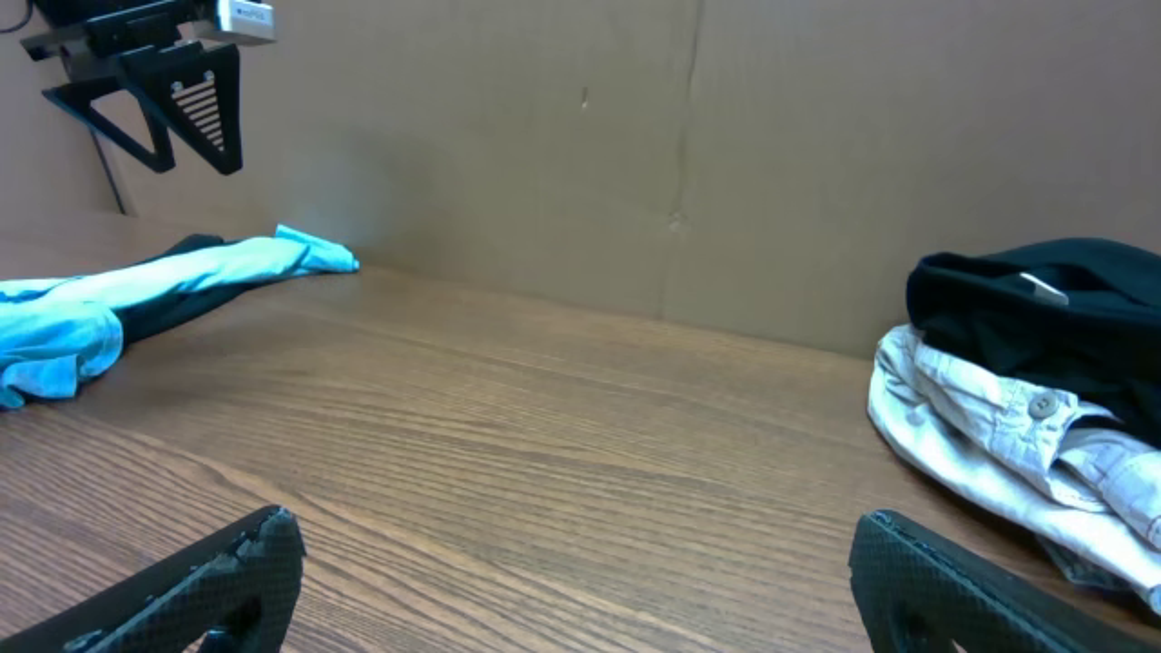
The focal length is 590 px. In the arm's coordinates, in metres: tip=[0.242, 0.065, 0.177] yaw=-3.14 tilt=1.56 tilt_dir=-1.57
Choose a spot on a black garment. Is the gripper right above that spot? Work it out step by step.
Black garment: pixel (1078, 347)
Where the gripper would land: below the image
Gap right in the image ≈ 0.292 m
Gap up in the image ≈ 0.229 m
Image right, in the arm's axes = (cos(yaw), sin(yaw)) = (cos(-3.14), sin(-3.14)) = (-1.000, -0.002)
Image up, in the arm's axes = (-sin(yaw), cos(yaw)) = (0.002, -1.000)
Move = gap right · image right + gap up · image up = 0.292 · (-1.000, -0.002) + 0.229 · (0.002, -1.000) = (-0.292, -0.230) m
Target = tip + move = (0.242, 0.065) + (-0.292, -0.230) = (-0.050, -0.165) m
Distance to move = √((-0.292)² + (-0.230)²) = 0.372 m
Lined up (within 0.02 m)? 0.372 ≥ 0.02, so no
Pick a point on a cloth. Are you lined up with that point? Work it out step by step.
Cloth: pixel (956, 425)
Where the gripper would land: below the image
Gap right in the image ≈ 0.266 m
Gap up in the image ≈ 0.261 m
Image right, in the arm's axes = (cos(yaw), sin(yaw)) = (cos(-3.14), sin(-3.14)) = (-1.000, -0.002)
Image up, in the arm's axes = (-sin(yaw), cos(yaw)) = (0.002, -1.000)
Move = gap right · image right + gap up · image up = 0.266 · (-1.000, -0.002) + 0.261 · (0.002, -1.000) = (-0.265, -0.262) m
Target = tip + move = (0.242, 0.065) + (-0.265, -0.262) = (-0.023, -0.197) m
Distance to move = √((-0.265)² + (-0.262)²) = 0.373 m
Lined up (within 0.02 m)? 0.373 ≥ 0.02, so no
